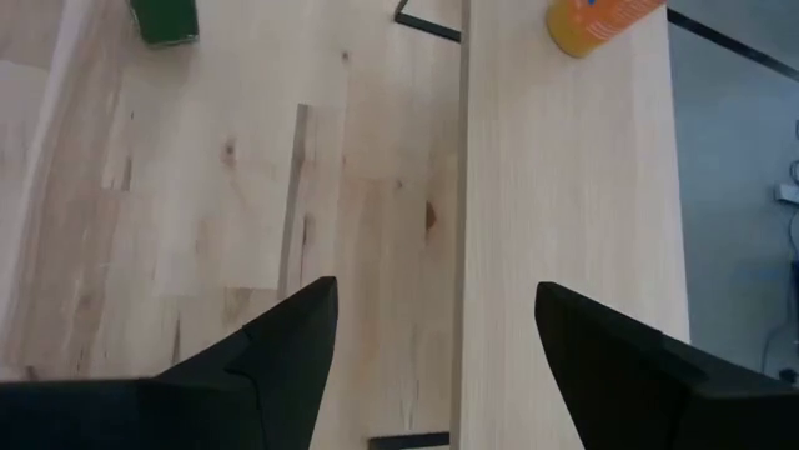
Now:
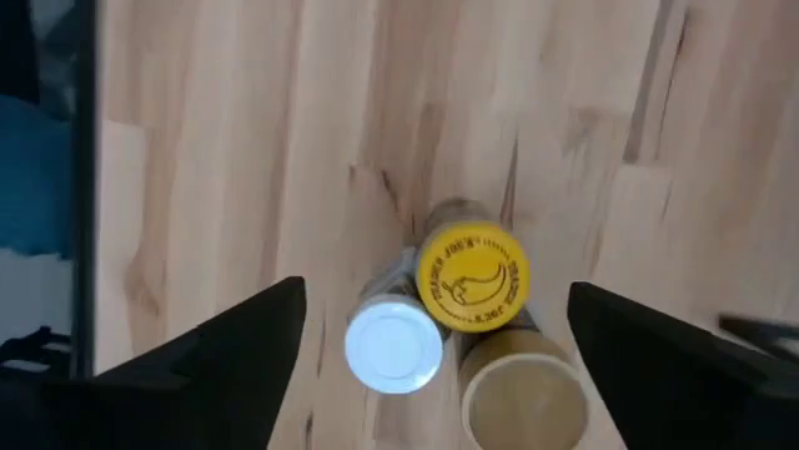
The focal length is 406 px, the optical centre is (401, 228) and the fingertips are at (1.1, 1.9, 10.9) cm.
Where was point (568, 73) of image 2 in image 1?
[221, 261]
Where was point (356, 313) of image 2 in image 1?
out of view
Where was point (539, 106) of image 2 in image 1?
[198, 288]
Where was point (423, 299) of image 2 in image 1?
out of view
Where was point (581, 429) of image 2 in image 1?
out of view
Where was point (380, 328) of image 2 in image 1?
out of view
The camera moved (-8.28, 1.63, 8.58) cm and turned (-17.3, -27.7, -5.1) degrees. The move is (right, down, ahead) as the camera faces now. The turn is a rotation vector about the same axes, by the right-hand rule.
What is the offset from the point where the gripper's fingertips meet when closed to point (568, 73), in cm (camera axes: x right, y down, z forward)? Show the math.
Same point in image 1: (221, 261)
Lens distortion: small
Without the rotation = (221, 261) rotated by (17.3, 27.7, 5.1) degrees = (431, 130)
Shift in x = 431 - 568 = -137 px
Pixels from centre = 431 - 401 = 30 px
Depth = (focal length * move right - pixels from centre * move ahead) / shift = (406 * (-8.28) - 30 * 8.58) / (-137) = (-3361.68 - 257.4) / (-137) = -3619.08 / (-137) = 26.4 cm
Right of the camera: about 11.0 cm
Down from the camera: about -10.2 cm
From the fingertips = (right, down, depth) - fingertips = (11.0, -10.2, 26.4) - (1.1, 1.9, 10.9) = (9.9, -12.1, 15.5) cm
Between the fingers? no
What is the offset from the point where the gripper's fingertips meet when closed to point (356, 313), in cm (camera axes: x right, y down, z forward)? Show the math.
Same point in image 1: out of view, so can't triangulate
Depth: about 18.8 cm
Right of the camera = (x - centre x) * depth / focal length = (356 - 401) * 18.8 / 406 = -2.1 cm
Down from the camera = (y - centre y) * depth / focal length = (313 - 228) * 18.8 / 406 = 3.9 cm
From the fingertips = (right, down, depth) - fingertips = (-2.1, 3.9, 18.8) - (1.1, 1.9, 10.9) = (-3.2, 2.0, 7.9) cm
Between the fingers? no
